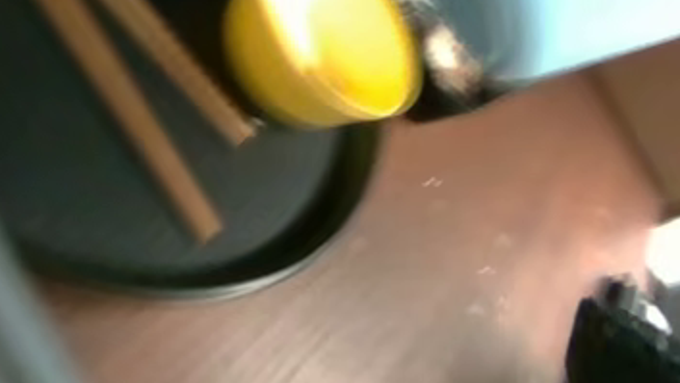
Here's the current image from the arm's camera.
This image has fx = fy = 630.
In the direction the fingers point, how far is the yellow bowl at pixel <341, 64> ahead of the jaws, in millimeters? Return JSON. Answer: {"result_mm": 304}
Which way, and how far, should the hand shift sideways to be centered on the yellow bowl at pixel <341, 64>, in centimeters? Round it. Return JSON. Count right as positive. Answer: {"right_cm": 5}
